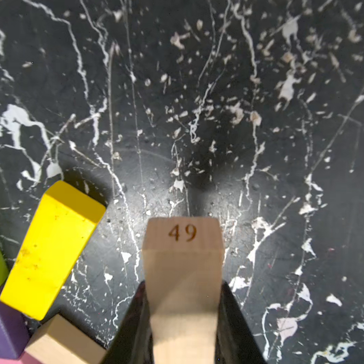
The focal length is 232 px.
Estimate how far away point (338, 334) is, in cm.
15.3
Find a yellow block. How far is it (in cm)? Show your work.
Pixel: (52, 247)
Endpoints: (25, 237), (73, 265)
Size in the image = sqrt((73 - 25)^2 + (265 - 237)^2) = 56 px
Physical size: about 2.9 cm
Depth = focal length * physical size / size in the image = 232 * 2.9 / 56 = 12.0 cm
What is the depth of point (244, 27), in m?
0.097
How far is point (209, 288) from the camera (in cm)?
7.3
